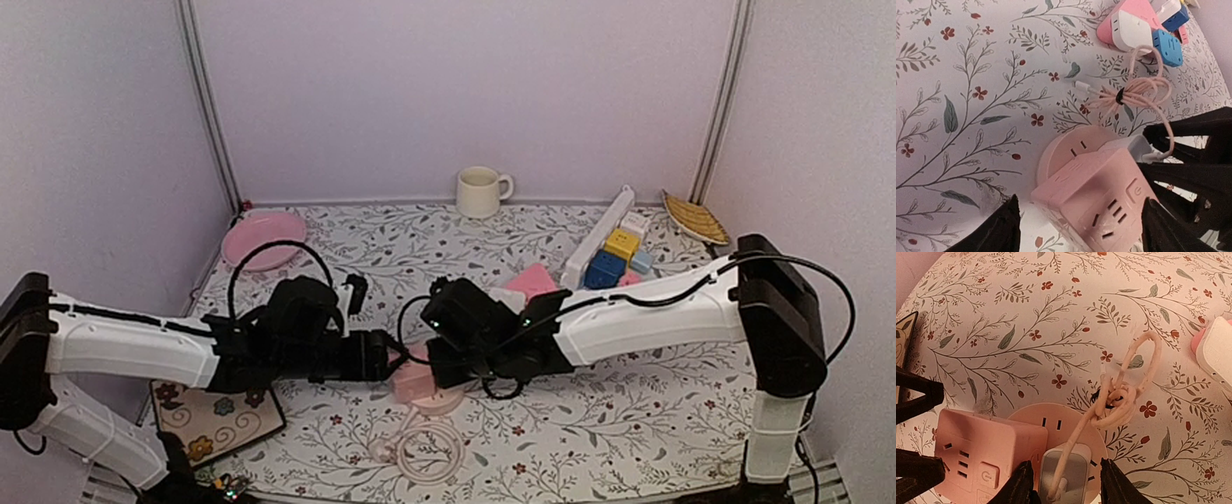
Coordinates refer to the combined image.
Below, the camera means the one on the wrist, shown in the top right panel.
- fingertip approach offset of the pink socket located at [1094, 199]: 1 cm.
